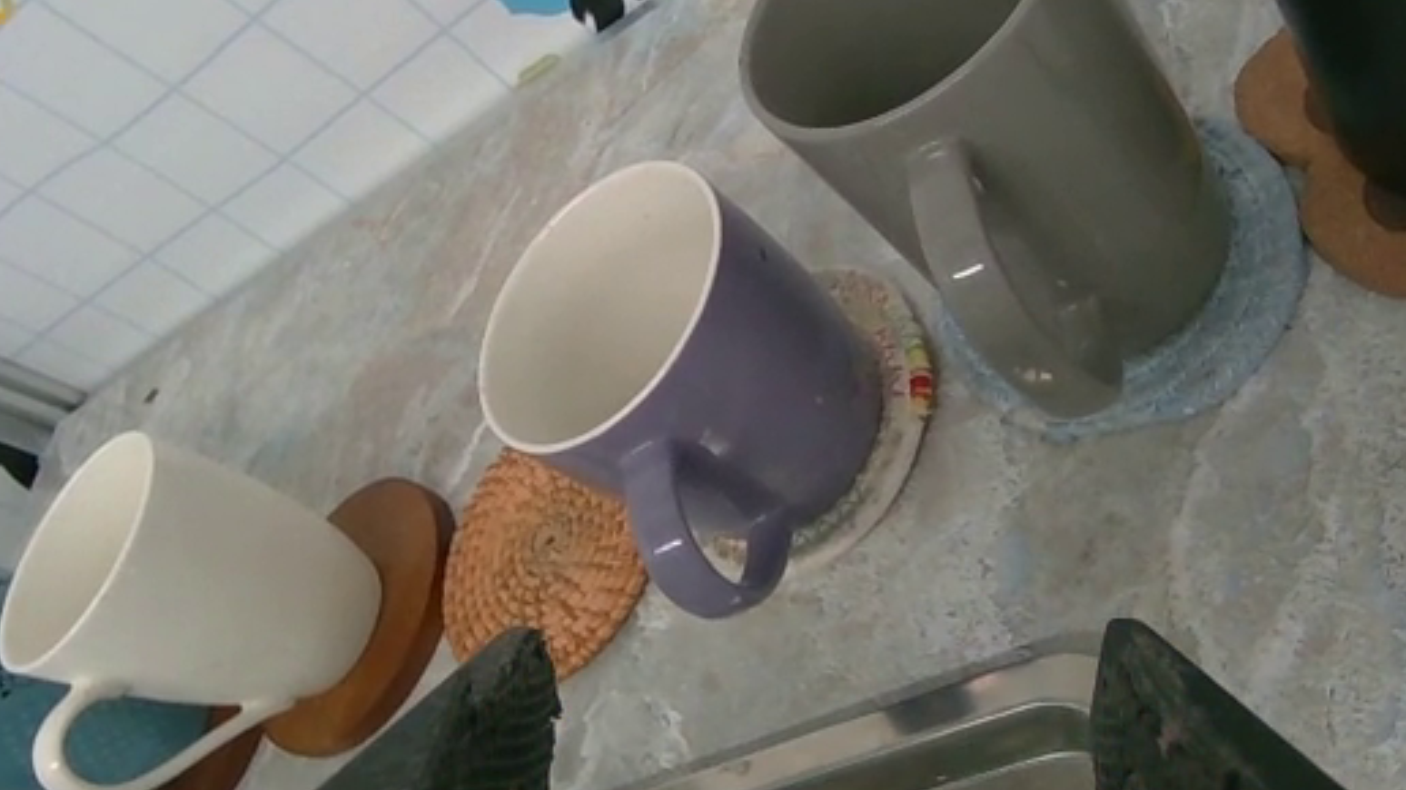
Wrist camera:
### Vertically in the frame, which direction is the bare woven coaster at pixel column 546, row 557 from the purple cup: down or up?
down

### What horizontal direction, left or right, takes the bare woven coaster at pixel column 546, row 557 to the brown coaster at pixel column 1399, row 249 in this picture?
right

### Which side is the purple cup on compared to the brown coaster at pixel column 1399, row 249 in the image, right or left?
left

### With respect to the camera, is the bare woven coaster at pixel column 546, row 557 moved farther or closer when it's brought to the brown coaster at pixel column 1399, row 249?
closer

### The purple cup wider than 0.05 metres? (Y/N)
Y

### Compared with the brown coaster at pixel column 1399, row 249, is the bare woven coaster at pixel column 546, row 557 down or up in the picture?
down

